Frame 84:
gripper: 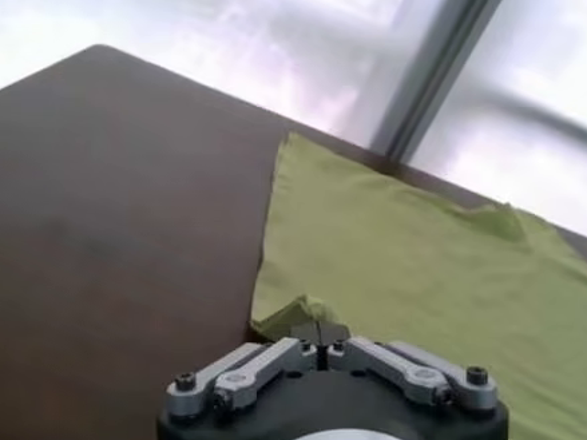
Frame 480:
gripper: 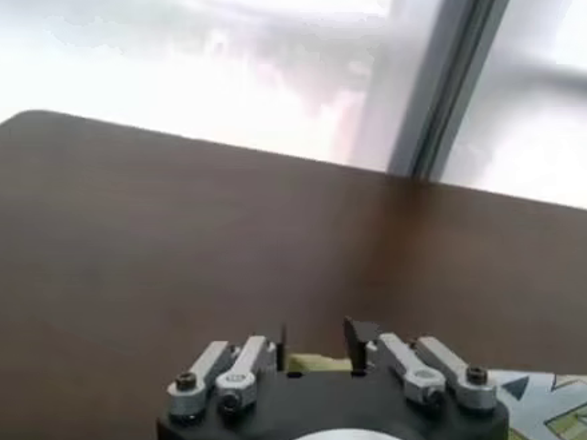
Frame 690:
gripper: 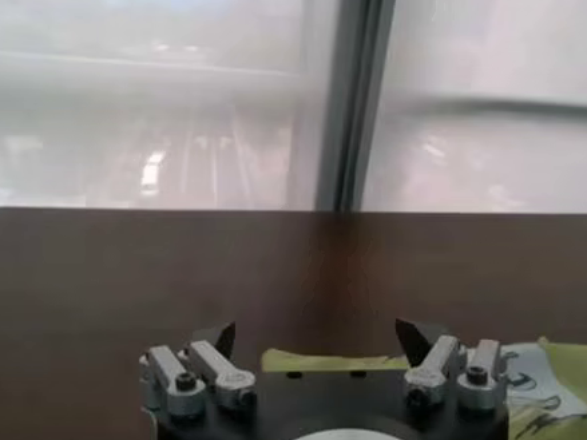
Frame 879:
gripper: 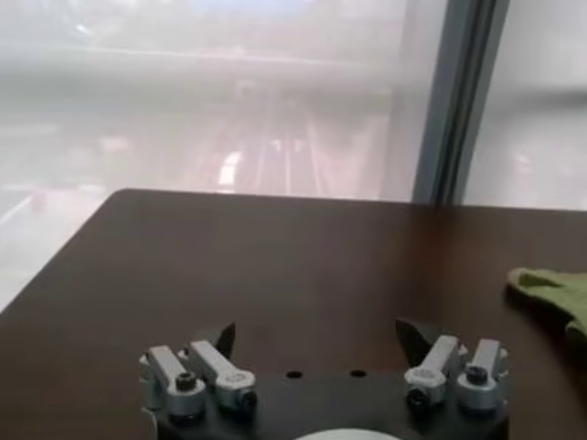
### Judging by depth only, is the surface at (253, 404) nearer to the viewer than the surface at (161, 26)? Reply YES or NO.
YES

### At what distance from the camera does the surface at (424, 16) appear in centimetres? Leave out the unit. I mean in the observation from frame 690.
70.5

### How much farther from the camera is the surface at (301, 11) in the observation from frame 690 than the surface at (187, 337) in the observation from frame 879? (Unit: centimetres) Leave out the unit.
28.9

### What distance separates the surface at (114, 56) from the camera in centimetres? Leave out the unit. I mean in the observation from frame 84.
62.8

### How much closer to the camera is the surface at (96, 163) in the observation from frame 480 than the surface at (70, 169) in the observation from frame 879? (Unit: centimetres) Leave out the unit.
26.4

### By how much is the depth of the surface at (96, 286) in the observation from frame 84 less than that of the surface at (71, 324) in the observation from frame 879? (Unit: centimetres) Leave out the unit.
7.9

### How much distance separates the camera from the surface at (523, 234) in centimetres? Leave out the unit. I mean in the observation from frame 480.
49.2

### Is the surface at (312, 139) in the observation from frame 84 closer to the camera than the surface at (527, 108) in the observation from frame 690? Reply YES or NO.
YES

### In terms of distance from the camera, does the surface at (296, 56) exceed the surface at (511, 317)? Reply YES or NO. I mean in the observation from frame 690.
YES

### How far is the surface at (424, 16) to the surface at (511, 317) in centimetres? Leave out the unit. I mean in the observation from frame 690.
49.4

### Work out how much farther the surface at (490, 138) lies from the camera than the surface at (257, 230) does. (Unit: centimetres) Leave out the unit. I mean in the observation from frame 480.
26.8

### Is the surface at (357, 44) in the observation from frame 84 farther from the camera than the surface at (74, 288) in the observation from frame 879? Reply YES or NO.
YES

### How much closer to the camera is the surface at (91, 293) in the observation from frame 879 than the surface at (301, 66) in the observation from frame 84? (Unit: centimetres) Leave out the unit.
36.7

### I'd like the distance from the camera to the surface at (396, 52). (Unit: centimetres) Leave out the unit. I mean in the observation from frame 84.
78.6

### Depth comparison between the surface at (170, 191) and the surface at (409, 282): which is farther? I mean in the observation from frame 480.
surface at (170, 191)

